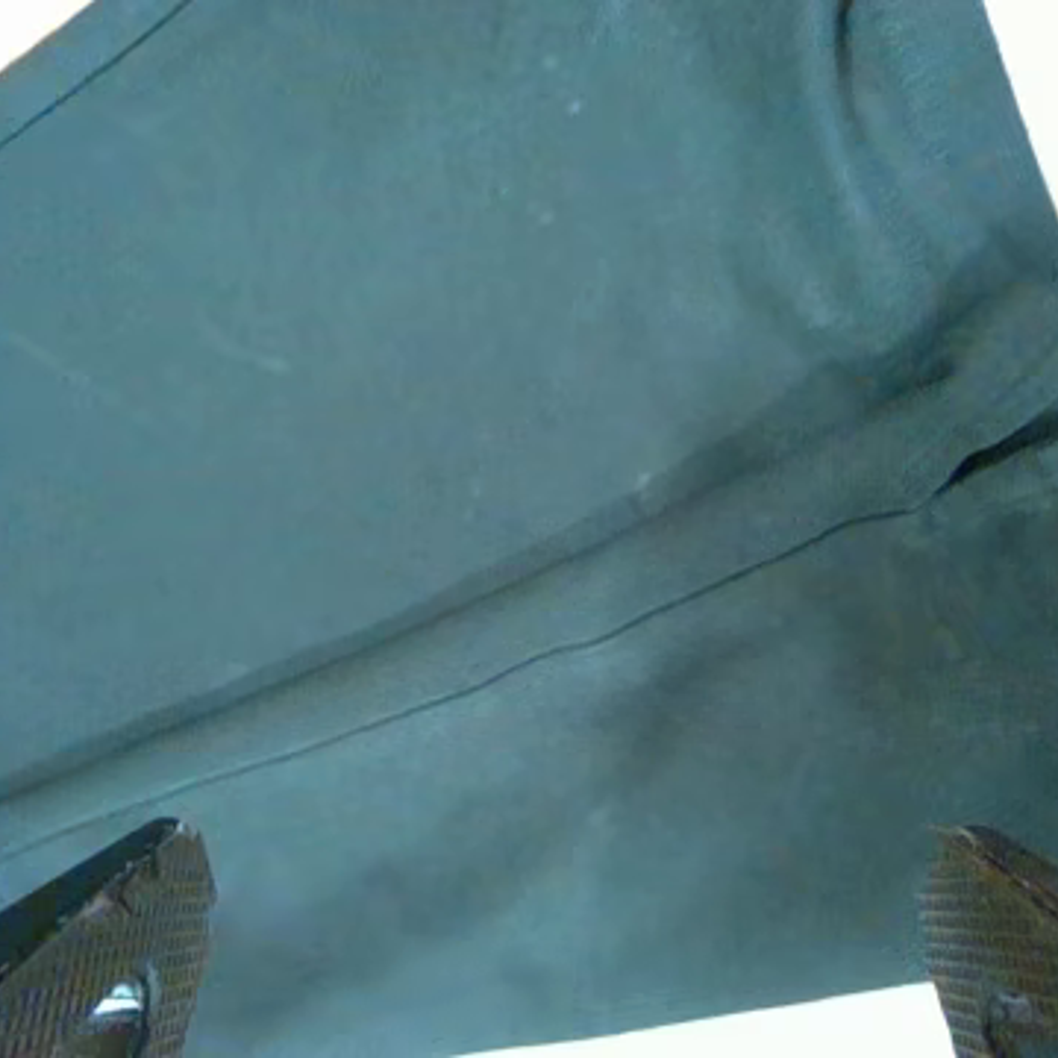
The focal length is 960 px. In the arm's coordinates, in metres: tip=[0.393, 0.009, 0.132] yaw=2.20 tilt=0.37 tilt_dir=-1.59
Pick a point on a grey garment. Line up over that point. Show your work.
Grey garment: pixel (465, 486)
Spot straight below the gripper: (741, 554)
Gap right in the picture ≈ -0.070 m
Gap up in the picture ≈ 0.013 m
Picture right, in the arm's axes = (cos(yaw), sin(yaw)) = (cos(2.20), sin(2.20)) = (-0.589, 0.808)
Picture up, in the arm's axes = (-sin(yaw), cos(yaw)) = (-0.808, -0.589)
Move = gap right × picture right + gap up × picture up = -0.070 × (-0.589, 0.808) + 0.013 × (-0.808, -0.589) = (0.031, -0.064) m
Target = tip + move = (0.393, 0.009) + (0.031, -0.064) = (0.424, -0.055) m
Distance to move = √(0.031² + (-0.064)²) = 0.071 m
Already lined up (within 0.02 m)? 0.071 ≥ 0.02, so no
